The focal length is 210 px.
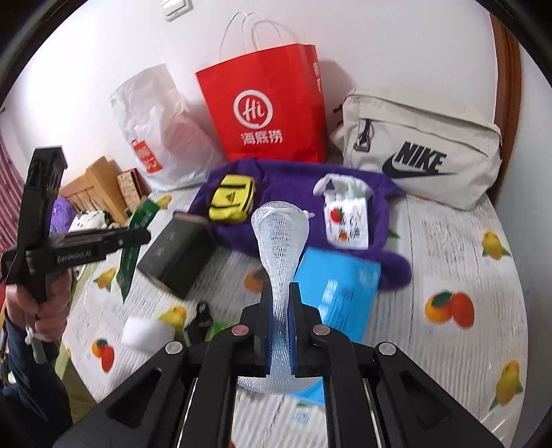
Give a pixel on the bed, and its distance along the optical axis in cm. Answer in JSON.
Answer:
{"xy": [449, 248], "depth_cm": 25.3}

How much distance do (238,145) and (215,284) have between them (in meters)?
0.315

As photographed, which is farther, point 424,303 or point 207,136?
point 207,136

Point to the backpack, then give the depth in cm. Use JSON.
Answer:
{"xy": [424, 152], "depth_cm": 27.9}

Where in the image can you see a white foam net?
(279, 234)

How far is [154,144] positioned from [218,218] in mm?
246

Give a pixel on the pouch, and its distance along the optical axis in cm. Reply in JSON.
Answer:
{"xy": [233, 198], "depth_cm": 38.4}

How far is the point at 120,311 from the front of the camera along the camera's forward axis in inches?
11.35

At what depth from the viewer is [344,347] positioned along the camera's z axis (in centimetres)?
6.5

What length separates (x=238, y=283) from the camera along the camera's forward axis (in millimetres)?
295

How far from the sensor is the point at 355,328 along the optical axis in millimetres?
167

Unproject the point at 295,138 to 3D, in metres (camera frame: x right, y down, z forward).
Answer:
(0.030, -0.188, 0.384)

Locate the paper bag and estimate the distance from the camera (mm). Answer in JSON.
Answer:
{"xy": [269, 103], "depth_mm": 342}

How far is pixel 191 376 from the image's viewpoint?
61mm

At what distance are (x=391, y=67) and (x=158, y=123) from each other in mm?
523

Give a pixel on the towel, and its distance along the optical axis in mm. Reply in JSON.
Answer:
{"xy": [286, 186], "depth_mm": 418}

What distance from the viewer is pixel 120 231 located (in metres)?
0.166

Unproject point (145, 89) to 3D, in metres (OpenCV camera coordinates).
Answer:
(-0.282, -0.303, 0.297)

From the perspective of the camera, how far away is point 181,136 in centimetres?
40.8

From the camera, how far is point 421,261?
25.2 cm

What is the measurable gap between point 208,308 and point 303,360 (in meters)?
0.238

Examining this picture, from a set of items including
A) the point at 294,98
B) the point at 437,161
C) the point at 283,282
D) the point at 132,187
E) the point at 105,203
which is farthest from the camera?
the point at 105,203

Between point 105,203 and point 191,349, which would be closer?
point 191,349
